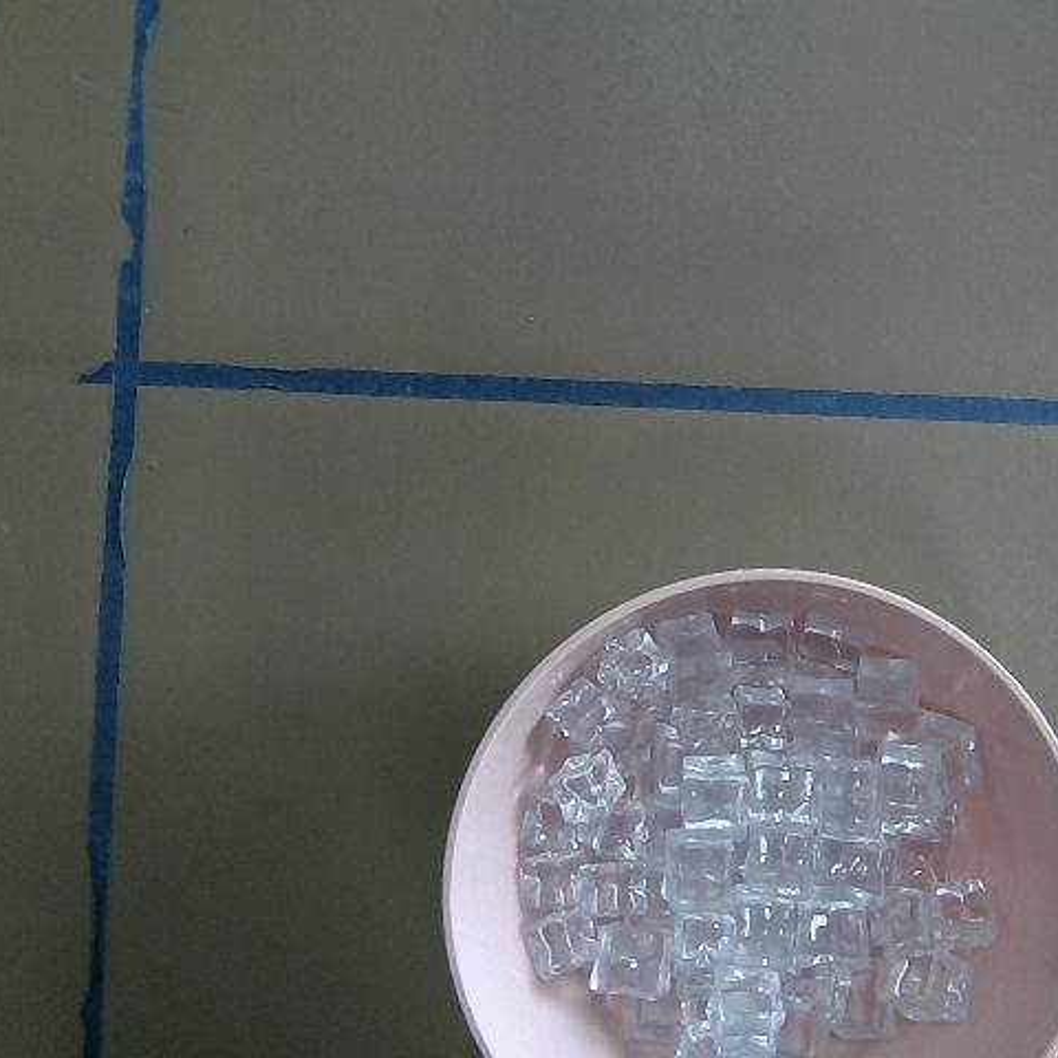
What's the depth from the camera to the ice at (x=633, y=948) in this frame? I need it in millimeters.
356mm.

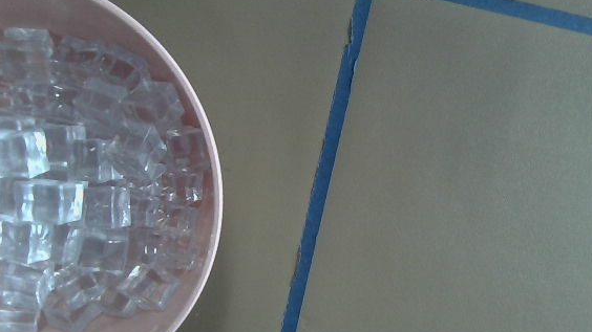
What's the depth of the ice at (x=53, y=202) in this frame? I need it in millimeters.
261mm.

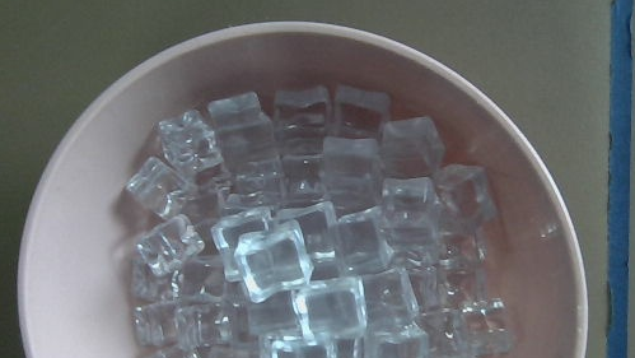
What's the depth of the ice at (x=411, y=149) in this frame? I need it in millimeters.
242mm.

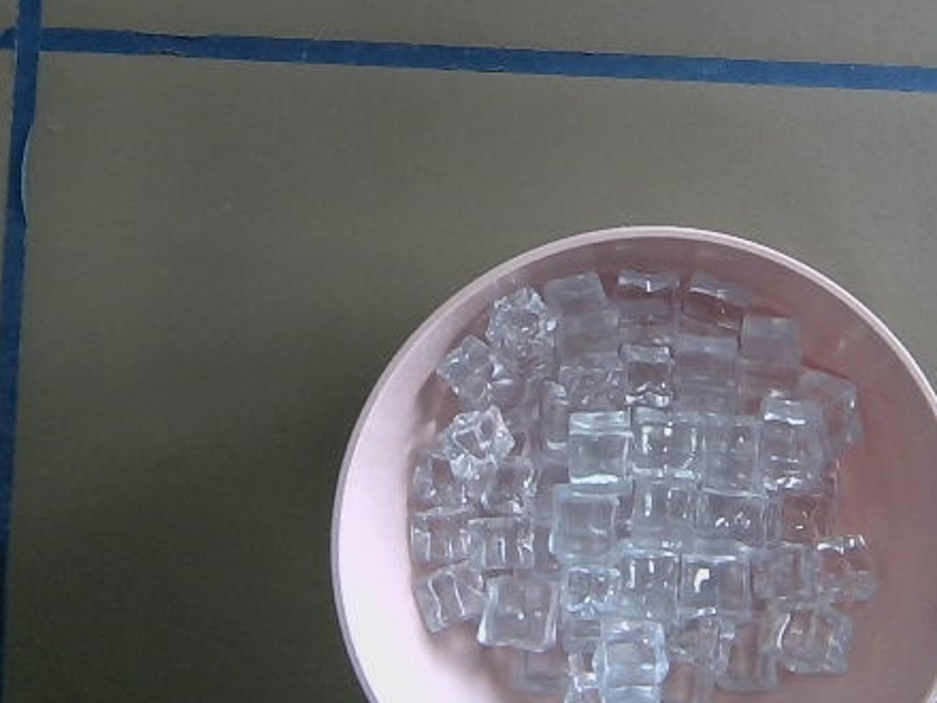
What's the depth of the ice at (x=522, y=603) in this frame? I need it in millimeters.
351mm.

